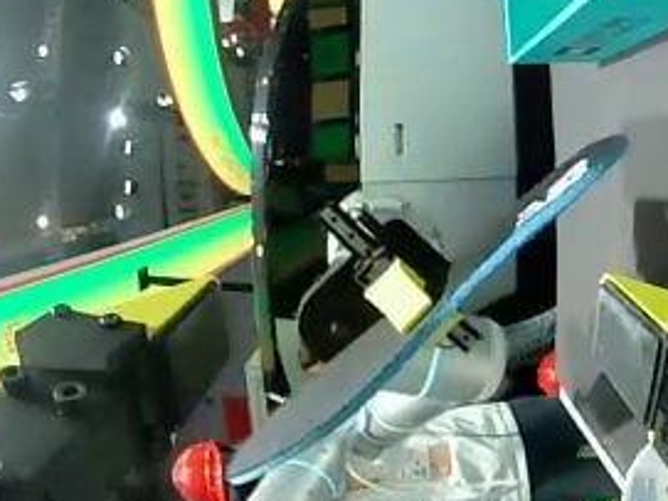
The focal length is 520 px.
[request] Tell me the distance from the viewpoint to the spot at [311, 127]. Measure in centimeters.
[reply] approximately 284.1 centimeters
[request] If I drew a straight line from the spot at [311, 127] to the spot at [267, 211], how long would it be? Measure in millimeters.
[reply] approximately 534 millimeters
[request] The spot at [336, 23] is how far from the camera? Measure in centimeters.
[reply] approximately 266.5 centimeters
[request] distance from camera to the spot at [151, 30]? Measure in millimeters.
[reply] approximately 6613 millimeters
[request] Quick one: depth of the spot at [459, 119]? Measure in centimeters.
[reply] approximately 258.8 centimeters
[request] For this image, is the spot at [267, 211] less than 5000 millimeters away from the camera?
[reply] yes
